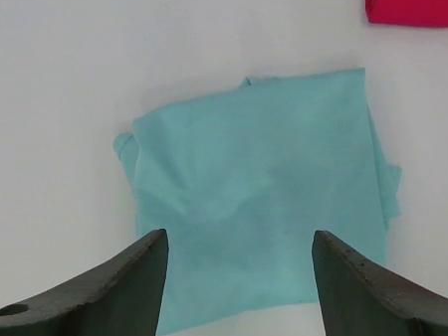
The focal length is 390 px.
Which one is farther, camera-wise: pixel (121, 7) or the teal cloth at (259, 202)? Pixel (121, 7)
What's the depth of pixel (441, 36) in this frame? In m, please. Around 0.358 metres
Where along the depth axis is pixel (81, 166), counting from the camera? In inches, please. Around 16.1 inches
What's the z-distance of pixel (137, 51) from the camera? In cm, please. Around 41.4 centimetres
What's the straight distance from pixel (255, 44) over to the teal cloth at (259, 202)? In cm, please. Around 15.8 centimetres
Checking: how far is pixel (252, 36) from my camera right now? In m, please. Around 0.392 metres
